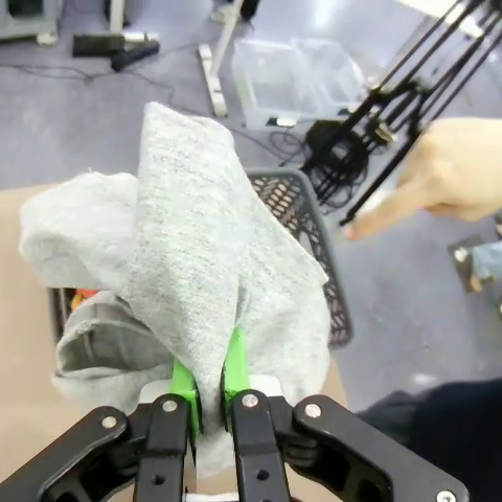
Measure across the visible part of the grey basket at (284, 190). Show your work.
Actual size ≈ 20.8 cm
Opposite edges: (274, 168), (352, 331)
Size in the image = √((352 − 274)² + (331 − 168)²) = 181 px
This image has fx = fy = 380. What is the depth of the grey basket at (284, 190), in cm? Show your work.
Distance = focal length × actual size ÷ size in the image = 380 × 20.8 ÷ 181 = 43.7 cm
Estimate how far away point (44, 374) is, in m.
0.410
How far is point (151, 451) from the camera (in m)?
0.083
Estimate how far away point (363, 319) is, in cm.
157.7
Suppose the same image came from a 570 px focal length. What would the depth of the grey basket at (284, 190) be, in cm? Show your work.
Distance = focal length × actual size ÷ size in the image = 570 × 20.8 ÷ 181 = 65.5 cm
